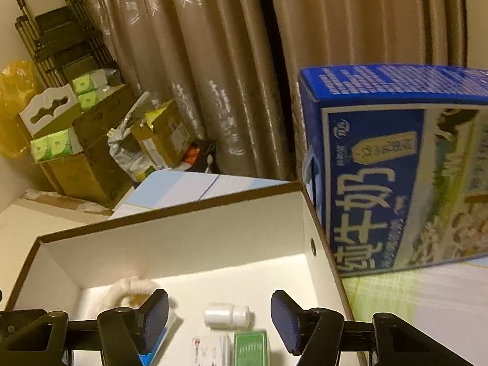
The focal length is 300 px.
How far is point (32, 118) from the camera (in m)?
1.117
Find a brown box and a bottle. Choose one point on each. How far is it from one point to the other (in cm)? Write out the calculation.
Brown box: at (163, 135), depth: about 98.9 cm
Bottle: at (221, 315), depth: about 31.8 cm
Difference across the image: about 44.7 cm
Depth difference = 98.9 - 31.8 = 67.1 cm
Straight-line distance = sqrt(difference across the image^2 + depth difference^2) = sqrt(44.7^2 + 67.1^2) = 80.6 cm
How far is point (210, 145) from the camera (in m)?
1.655
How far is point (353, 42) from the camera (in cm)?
92.9
